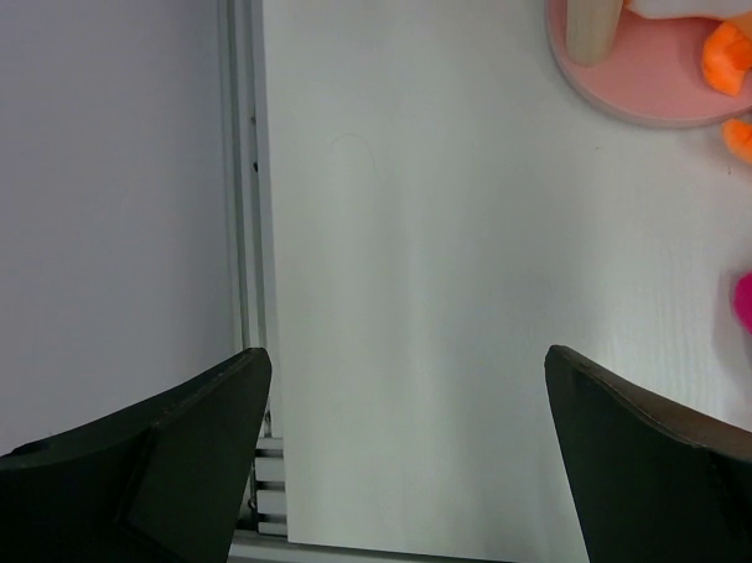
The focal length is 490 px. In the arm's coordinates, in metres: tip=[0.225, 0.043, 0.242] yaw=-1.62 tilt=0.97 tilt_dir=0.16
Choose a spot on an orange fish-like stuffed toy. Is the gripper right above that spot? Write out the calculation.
Orange fish-like stuffed toy: at (750, 37)
Where the gripper would land: (497, 343)
Offset right in the picture ~ 0.151 m
Offset up in the picture ~ 0.174 m
Picture right, in the arm's axes = (cos(yaw), sin(yaw)) = (cos(-1.62), sin(-1.62)) = (-0.049, -0.999)
Picture up, in the arm's axes = (-sin(yaw), cos(yaw)) = (0.999, -0.049)
Move = offset right * picture right + offset up * picture up = 0.151 * (-0.049, -0.999) + 0.174 * (0.999, -0.049) = (0.166, -0.159) m
Goal = tip + move = (0.225, 0.043) + (0.166, -0.159) = (0.391, -0.116) m
Distance to move = sqrt(0.166**2 + (-0.159)**2) = 0.230 m
Lined up (within 0.02 m)? 0.230 >= 0.02, so no
